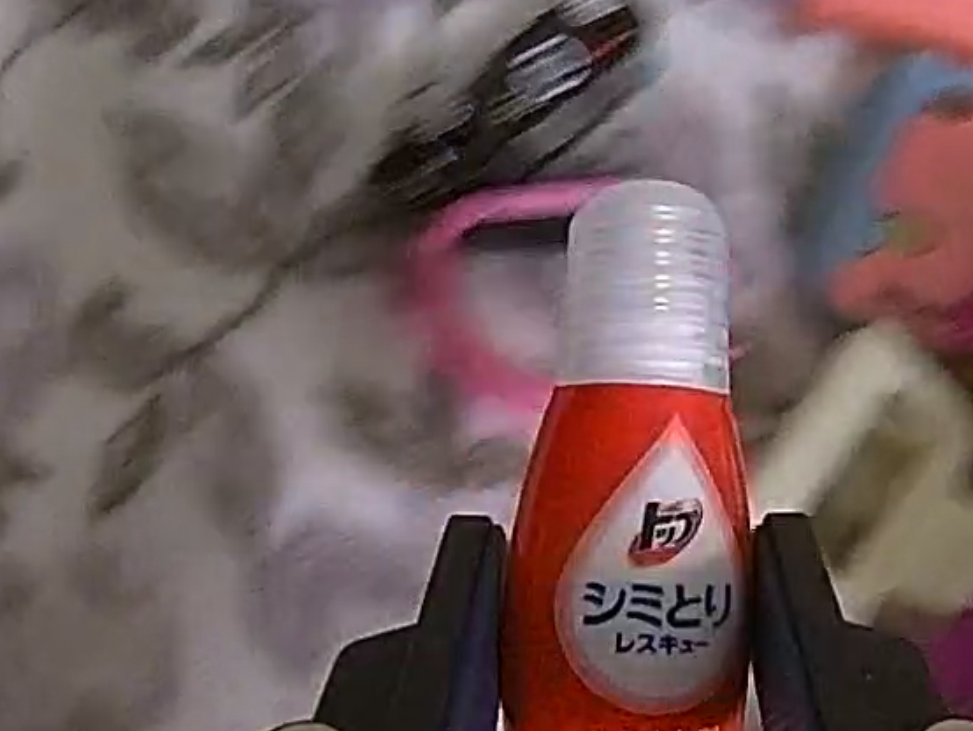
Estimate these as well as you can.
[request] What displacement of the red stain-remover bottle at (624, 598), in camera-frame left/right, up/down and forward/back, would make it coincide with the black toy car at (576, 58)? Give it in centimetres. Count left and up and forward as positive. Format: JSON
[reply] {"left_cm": 0.9, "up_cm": 7.7, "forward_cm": 12.0}
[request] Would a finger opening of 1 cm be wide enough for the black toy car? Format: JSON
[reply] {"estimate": false}
